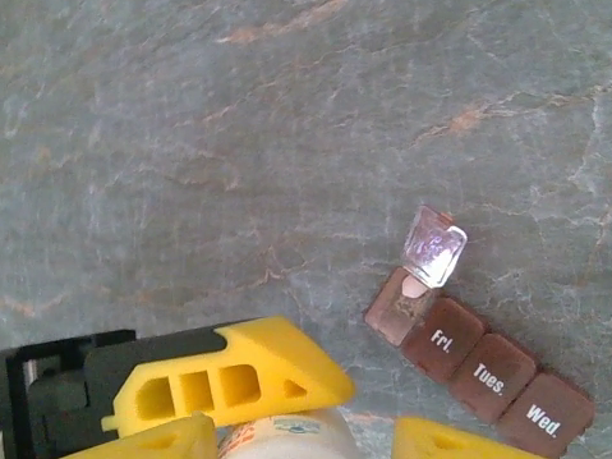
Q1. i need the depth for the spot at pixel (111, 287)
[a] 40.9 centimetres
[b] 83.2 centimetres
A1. a

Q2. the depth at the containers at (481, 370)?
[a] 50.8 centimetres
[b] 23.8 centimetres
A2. b

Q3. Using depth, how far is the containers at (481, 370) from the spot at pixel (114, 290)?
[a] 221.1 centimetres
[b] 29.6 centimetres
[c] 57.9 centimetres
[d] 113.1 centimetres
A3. b

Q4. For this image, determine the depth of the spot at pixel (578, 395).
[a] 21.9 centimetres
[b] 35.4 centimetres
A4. a

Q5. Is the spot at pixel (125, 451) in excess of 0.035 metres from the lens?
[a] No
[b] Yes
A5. b

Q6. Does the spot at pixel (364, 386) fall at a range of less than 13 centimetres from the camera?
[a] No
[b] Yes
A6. a

